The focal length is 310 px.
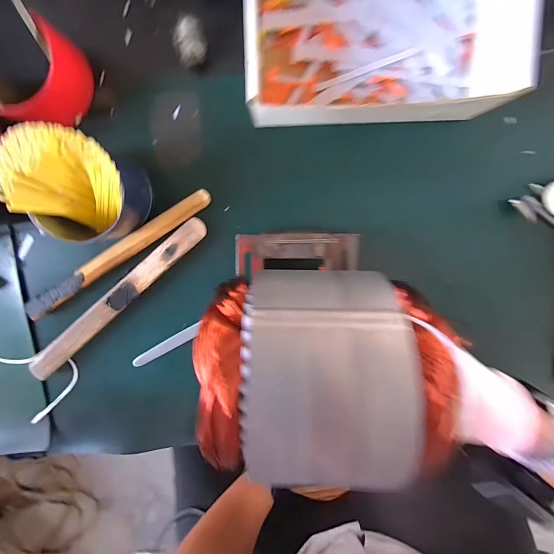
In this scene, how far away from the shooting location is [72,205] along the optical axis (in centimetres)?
29.9

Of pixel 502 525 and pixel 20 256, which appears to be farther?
pixel 502 525

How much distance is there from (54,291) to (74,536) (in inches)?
63.37

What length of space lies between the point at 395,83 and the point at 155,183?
0.288 m

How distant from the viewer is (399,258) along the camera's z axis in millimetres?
426

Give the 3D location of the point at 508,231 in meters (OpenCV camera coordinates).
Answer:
(0.283, -0.061, 0.390)

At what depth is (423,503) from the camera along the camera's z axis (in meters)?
0.461

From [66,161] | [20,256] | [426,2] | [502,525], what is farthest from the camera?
[502,525]

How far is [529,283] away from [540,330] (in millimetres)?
59

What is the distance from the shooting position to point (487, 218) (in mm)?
391

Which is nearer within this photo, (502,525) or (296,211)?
(296,211)

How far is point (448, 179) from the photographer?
1.261ft

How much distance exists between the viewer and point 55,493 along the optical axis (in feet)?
4.545

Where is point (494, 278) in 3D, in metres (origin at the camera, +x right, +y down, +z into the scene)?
(0.278, -0.003, 0.413)

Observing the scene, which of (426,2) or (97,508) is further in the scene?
(97,508)

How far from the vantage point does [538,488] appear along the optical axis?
275 mm

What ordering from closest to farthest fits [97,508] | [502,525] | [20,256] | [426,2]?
[426,2] < [20,256] < [502,525] < [97,508]

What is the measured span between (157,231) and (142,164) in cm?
7.8

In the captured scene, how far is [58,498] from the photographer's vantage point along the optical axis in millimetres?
1383

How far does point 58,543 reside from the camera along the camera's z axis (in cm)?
140.1

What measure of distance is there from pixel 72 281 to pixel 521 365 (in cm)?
56.5

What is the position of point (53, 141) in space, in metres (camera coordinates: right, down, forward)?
(-0.197, -0.120, 0.249)

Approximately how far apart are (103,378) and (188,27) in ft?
1.398
